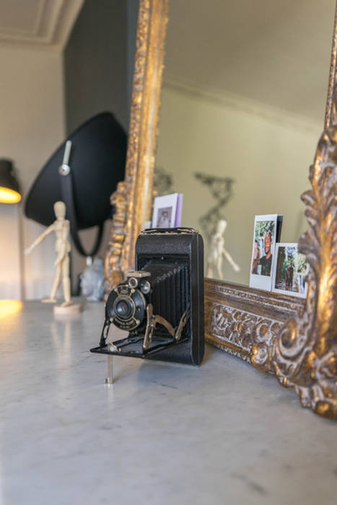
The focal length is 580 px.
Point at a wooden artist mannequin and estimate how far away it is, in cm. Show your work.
Location: (60, 256)
Edges: (55, 203), (63, 311)
Size in the image = √((63 − 55)² + (311 − 203)²) = 108 px
True size ≈ 26.8 cm
Distance from the camera = focal length × true size ÷ size in the image = 580 × 26.8 ÷ 108 = 143.9 cm
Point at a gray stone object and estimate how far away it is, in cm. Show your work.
Location: (93, 280)
Edges: (91, 301), (96, 257)
Size in the image = √((96 − 91)² + (301 − 257)²) = 44 px
True size ≈ 11.8 cm
Distance from the camera = focal length × true size ÷ size in the image = 580 × 11.8 ÷ 44 = 155.5 cm
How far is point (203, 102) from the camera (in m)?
1.248
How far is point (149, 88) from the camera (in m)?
1.458
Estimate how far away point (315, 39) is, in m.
0.964
